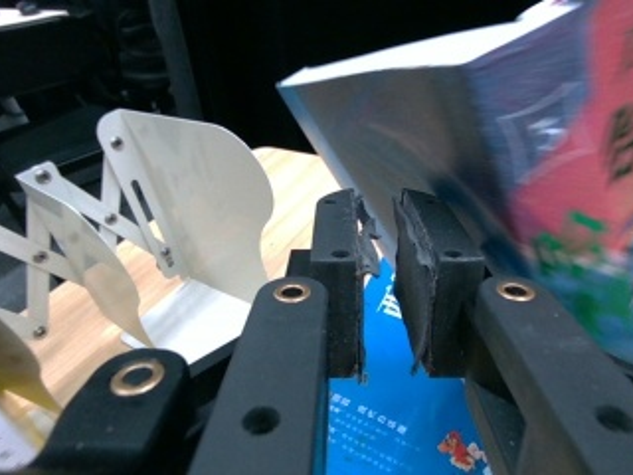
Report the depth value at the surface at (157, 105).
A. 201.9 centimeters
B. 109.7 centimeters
A.
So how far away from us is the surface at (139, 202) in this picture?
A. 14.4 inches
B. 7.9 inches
A.
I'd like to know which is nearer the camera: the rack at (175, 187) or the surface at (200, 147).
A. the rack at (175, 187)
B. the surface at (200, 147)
B.
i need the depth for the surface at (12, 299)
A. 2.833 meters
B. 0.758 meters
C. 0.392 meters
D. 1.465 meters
D.
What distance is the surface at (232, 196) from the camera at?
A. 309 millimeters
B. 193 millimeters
A.
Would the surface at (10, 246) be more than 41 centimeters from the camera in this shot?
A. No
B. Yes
A.
